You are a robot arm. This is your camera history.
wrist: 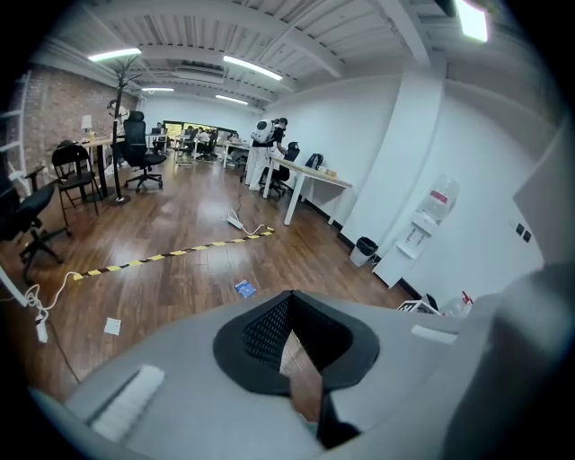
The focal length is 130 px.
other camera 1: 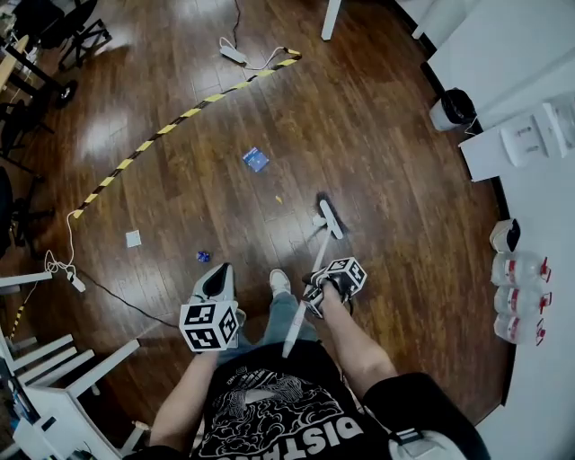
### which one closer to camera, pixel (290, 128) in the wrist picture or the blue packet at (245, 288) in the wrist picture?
The blue packet at (245, 288) in the wrist picture.

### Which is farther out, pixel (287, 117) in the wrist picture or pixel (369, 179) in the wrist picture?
Pixel (287, 117) in the wrist picture.

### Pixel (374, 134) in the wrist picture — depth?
1.54m.

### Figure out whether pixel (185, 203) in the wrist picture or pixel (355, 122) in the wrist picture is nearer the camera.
Pixel (185, 203) in the wrist picture.

